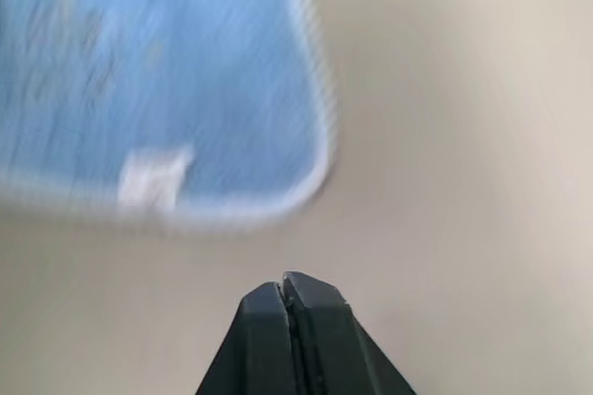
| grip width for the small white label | 2.6 centimeters |
